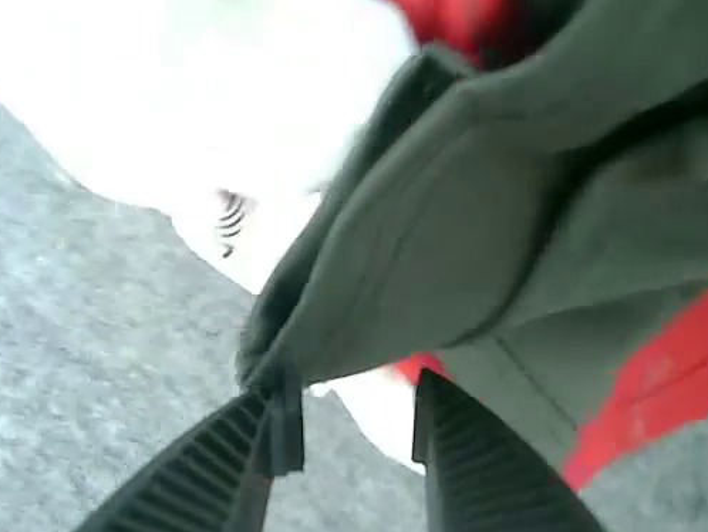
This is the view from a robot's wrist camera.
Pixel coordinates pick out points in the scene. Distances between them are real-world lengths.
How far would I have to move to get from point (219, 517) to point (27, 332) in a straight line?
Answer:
9.3 in
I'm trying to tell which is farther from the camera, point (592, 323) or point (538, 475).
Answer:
point (592, 323)
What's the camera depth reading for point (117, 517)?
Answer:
3.4 in
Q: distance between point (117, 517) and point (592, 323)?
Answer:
6.3 in
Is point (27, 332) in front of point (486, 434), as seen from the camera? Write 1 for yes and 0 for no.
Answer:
0
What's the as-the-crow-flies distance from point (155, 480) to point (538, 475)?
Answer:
2.2 in
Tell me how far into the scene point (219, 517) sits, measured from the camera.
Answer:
3.5 in
